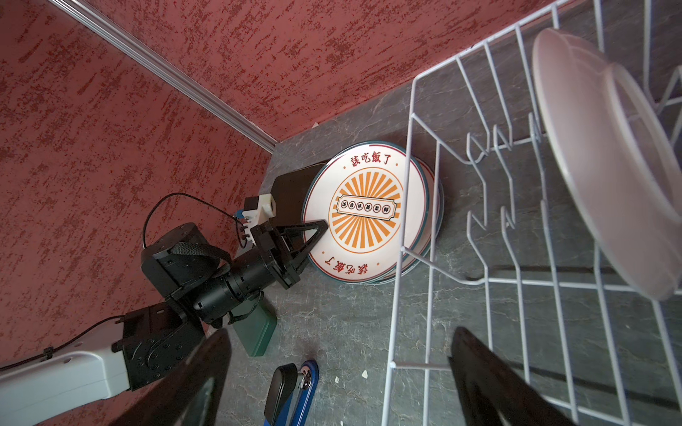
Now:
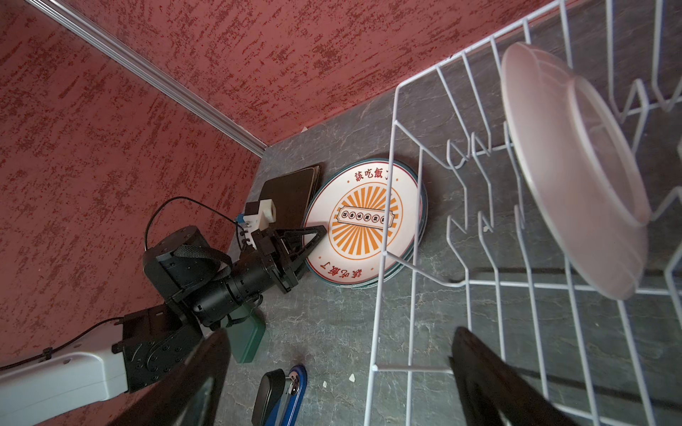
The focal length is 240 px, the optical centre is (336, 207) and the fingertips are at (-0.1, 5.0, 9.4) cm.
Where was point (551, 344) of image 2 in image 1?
[576, 346]
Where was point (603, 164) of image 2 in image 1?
[644, 156]
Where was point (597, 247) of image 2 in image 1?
[637, 244]
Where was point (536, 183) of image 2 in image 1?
[573, 175]
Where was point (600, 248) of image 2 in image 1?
[641, 245]
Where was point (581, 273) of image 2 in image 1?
[619, 271]
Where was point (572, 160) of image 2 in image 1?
[610, 152]
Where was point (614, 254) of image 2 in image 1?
[655, 252]
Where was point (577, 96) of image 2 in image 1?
[615, 83]
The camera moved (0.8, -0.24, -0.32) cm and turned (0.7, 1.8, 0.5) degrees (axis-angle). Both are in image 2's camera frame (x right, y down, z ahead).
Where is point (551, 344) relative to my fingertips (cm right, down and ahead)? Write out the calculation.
In image 1: (576, 346)
Lens distortion: small
With the camera's turn undone = (576, 346) rotated by (-0.7, -1.8, -0.5) degrees = (564, 344)
Shift in x = 564 - 551 = 13 px
Pixels from centre = 564 - 336 = 228 px
Depth = (focal length * move right - pixels from centre * move ahead) / shift = (240 * 0.8 - 228 * (-0.32)) / 13 = (192 - (-72.96)) / 13 = 264.96 / 13 = 20.4 cm
Right of the camera ≈ 18.3 cm
Down from the camera ≈ 11.0 cm
From the fingertips = (right, down, depth) - fingertips = (18.3, 11.0, 20.4) - (-0.1, 5.0, 9.4) = (18.4, 6.0, 11.0) cm
Between the fingers? no
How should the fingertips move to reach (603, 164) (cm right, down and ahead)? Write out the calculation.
In image 1: (644, 156)
Lens distortion: small
With the camera's turn undone = (644, 156) rotated by (-0.7, -1.8, -0.5) degrees = (624, 158)
Shift in x = 624 - 603 = 21 px
Pixels from centre = 624 - 336 = 288 px
Depth = (focal length * move right - pixels from centre * move ahead) / shift = (240 * 0.8 - 288 * (-0.32)) / 21 = (192 - (-92.16)) / 21 = 284.16 / 21 = 13.5 cm
Right of the camera = (x - centre x) * depth / focal length = (603 - 336) * 13.5 / 240 = 15.0 cm
Down from the camera = (y - centre y) * depth / focal length = (164 - 207) * 13.5 / 240 = -2.4 cm
From the fingertips = (right, down, depth) - fingertips = (15.0, -2.4, 13.5) - (-0.1, 5.0, 9.4) = (15.1, -7.4, 4.1) cm
Between the fingers? no
